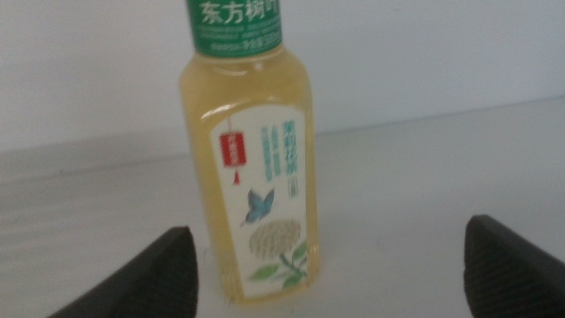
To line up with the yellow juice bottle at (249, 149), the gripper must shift left.
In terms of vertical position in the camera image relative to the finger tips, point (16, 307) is further down.
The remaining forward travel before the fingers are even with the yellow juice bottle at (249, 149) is 0.09 meters.
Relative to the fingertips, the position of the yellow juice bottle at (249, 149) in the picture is higher.
